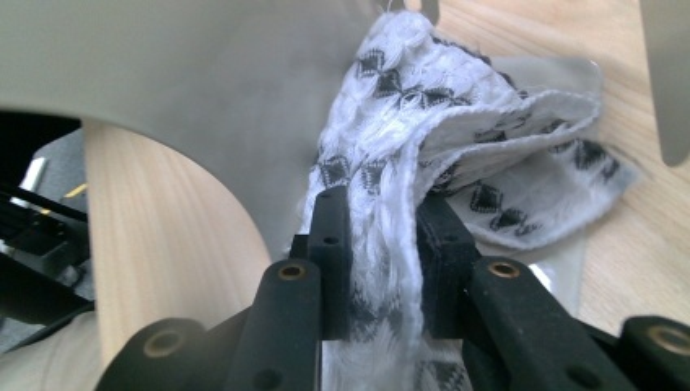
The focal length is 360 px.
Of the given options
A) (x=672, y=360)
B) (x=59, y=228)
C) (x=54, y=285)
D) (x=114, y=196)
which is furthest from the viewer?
(x=59, y=228)

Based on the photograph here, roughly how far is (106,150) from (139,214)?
0.066 metres

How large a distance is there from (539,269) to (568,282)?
0.022 m

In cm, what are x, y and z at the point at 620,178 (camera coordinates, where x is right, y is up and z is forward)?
(8.0, 0.5, 10.2)

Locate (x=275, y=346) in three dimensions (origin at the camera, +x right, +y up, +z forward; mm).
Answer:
(-10, -23, 53)

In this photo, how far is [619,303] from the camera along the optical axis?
10.0 cm

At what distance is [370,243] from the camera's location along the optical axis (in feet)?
0.286

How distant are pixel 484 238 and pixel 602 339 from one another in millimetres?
41

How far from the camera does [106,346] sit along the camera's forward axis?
0.147 metres

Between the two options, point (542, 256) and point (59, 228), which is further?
point (59, 228)

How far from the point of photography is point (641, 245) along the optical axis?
0.346 ft

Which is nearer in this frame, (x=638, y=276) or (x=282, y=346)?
(x=282, y=346)

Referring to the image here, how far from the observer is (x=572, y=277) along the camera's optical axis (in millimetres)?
107

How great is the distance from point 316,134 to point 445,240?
0.066 m

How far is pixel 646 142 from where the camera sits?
4.71 inches

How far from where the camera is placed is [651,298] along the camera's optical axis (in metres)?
0.099

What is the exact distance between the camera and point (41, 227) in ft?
3.837
